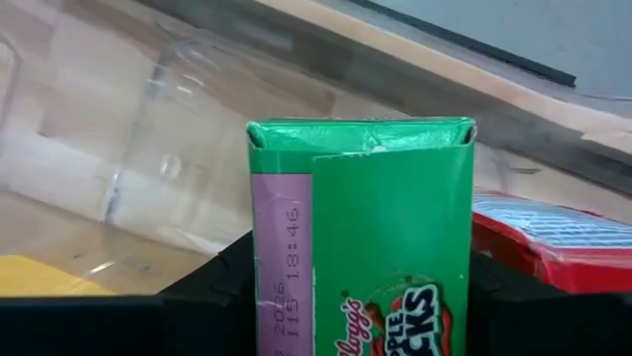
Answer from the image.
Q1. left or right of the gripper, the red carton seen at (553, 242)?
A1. The answer is right.

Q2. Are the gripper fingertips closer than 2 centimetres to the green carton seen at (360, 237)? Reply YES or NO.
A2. NO

